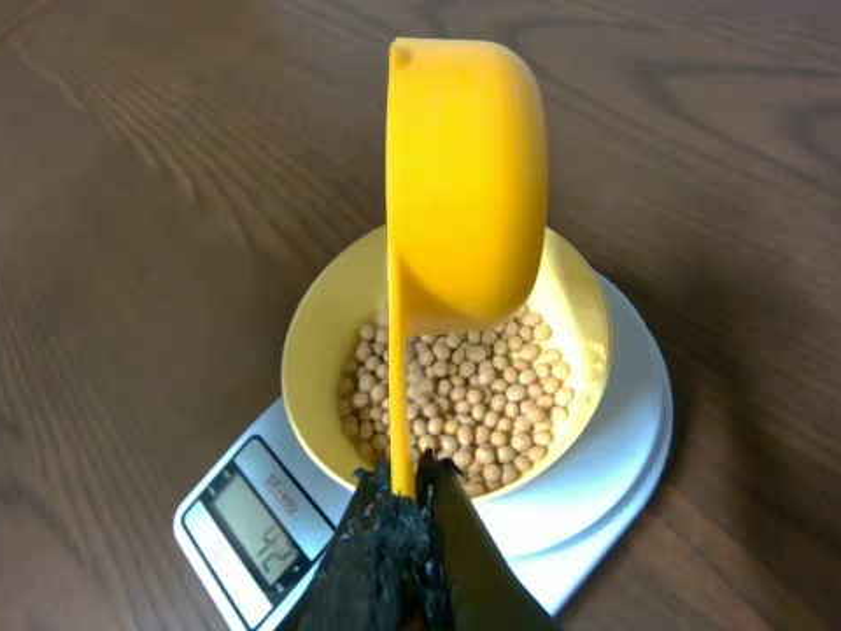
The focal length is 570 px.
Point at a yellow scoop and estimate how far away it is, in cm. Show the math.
Location: (468, 134)
Opposite edges: (389, 267), (538, 267)
Span in the image = 538 - 389 = 149 px
True span ~ 2.9 cm
Depth = focal length * true span / span in the image = 570 * 2.9 / 149 = 11.1 cm
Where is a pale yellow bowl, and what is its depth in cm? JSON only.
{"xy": [344, 297], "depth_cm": 24.0}
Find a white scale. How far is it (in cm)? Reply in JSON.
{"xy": [258, 516], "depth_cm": 25.4}
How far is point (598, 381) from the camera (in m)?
0.176
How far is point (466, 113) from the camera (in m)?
0.102
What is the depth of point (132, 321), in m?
0.370
